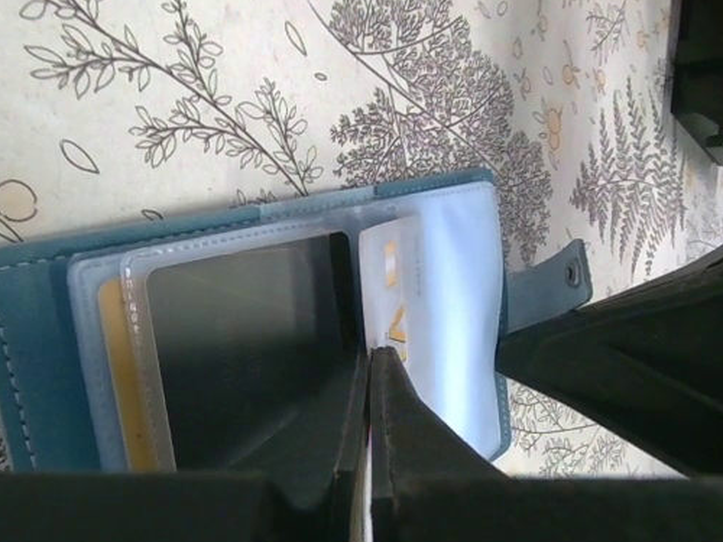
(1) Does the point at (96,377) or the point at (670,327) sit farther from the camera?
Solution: the point at (670,327)
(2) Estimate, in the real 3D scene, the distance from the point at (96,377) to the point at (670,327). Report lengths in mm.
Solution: about 157 millimetres
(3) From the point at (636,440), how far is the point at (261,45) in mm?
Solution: about 157 millimetres
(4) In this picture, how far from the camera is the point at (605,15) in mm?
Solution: about 280 millimetres
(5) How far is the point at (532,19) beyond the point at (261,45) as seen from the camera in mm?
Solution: about 88 millimetres
